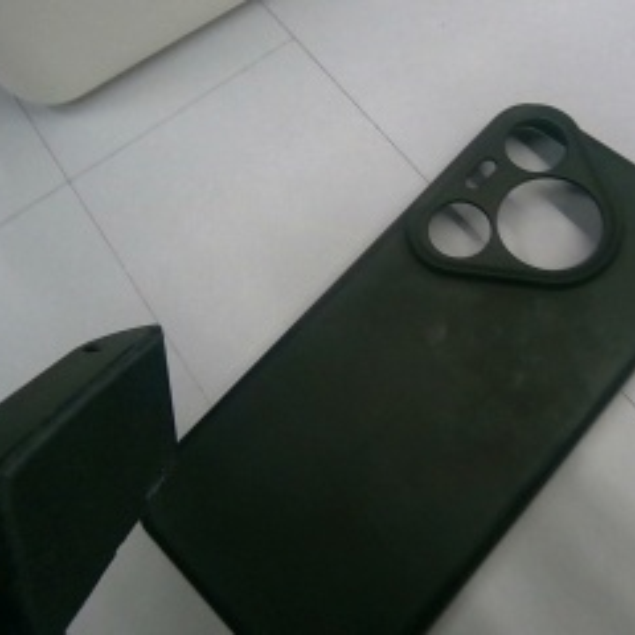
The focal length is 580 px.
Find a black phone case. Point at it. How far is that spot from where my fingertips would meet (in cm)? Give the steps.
Where the fingertips would meet: pixel (444, 350), depth ≈ 11.2 cm
Black phone case: pixel (363, 469), depth ≈ 14.3 cm
Forward = object depth - fingertip depth = 14.3 - 11.2 = 3.1 cm
Right of the fingertips ≈ -1.7 cm
Down from the fingertips ≈ 3.2 cm
Distance = √(forward² + right² + down²) = √(3.1² + (-1.7)² + 3.2²) = 4.8 cm
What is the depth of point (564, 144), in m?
0.17
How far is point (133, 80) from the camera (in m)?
0.20
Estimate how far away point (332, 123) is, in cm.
19.1
